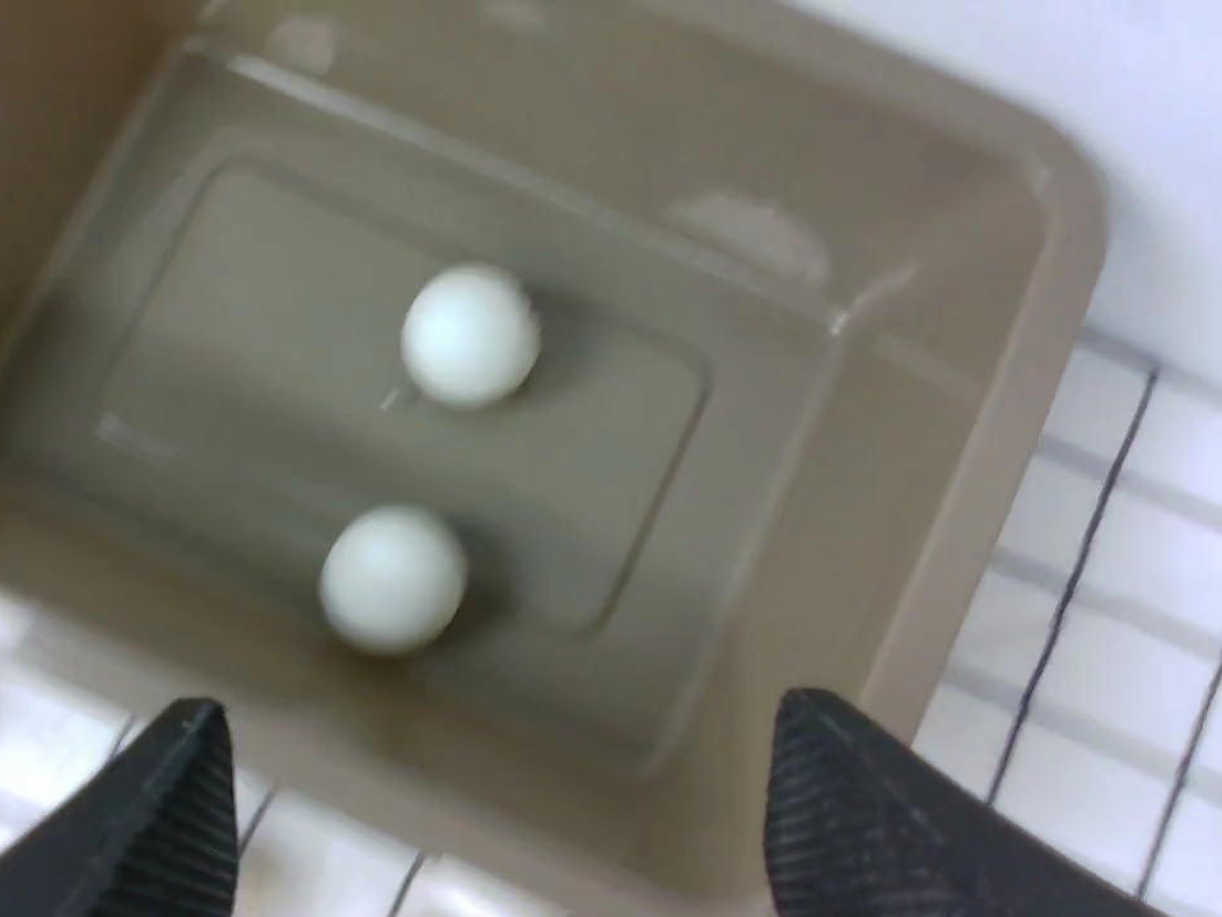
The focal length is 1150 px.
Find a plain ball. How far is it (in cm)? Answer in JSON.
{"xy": [397, 562], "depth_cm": 31.7}
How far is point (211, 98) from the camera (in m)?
0.364
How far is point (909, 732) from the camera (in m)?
0.248
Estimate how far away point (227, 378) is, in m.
0.350
